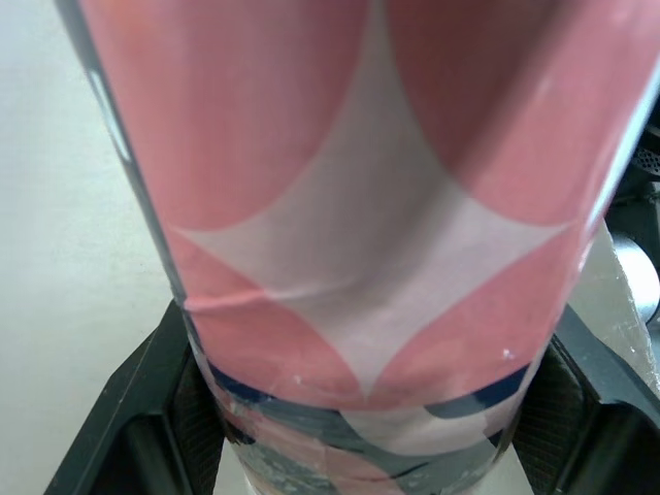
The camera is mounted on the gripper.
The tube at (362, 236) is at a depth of 4.6cm.
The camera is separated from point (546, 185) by 4.6cm.
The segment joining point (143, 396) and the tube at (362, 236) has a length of 4.2cm.
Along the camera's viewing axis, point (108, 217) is 11.9cm out.
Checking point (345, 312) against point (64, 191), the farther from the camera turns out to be point (64, 191).
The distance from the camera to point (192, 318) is 5.6cm.
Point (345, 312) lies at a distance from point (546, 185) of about 2.8cm.
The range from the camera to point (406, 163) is 4.2cm.
